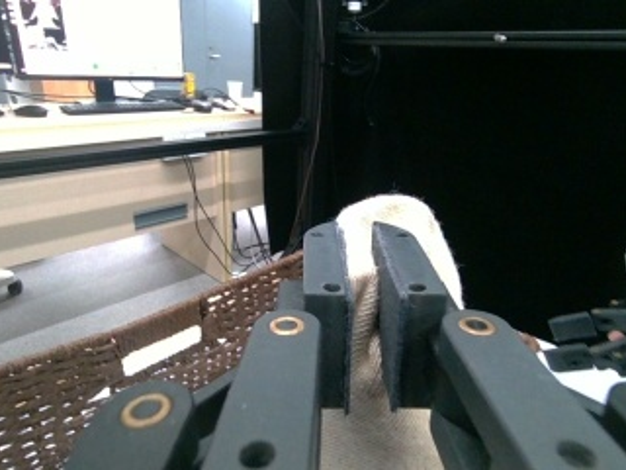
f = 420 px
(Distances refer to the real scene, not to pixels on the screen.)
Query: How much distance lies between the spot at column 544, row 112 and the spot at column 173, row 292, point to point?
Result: 1.54 m
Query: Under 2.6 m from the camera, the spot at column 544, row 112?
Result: yes
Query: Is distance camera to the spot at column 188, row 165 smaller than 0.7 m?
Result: no
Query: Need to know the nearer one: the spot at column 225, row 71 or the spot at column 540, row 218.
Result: the spot at column 540, row 218
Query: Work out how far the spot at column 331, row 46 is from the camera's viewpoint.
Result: 1.48 m
